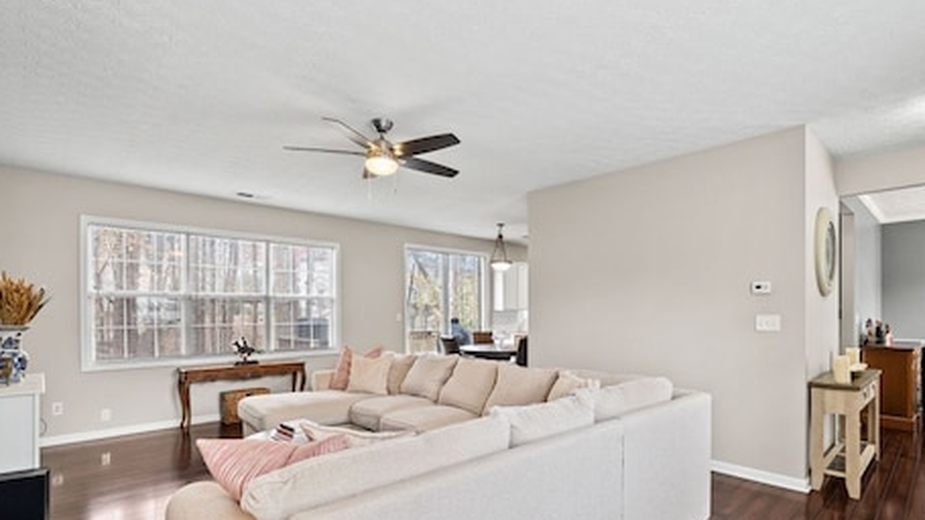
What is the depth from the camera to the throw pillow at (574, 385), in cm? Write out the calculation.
Edges: (547, 395), (600, 382)
True span across the view ≈ 34.0 cm
Span in pixels = sqrt((600 - 547)^2 + (395 - 382)^2) = 55 px
Focal length ≈ 490 px
Depth = focal length * true span / span in pixels = 490 * 34.0 / 55 = 302.9 cm
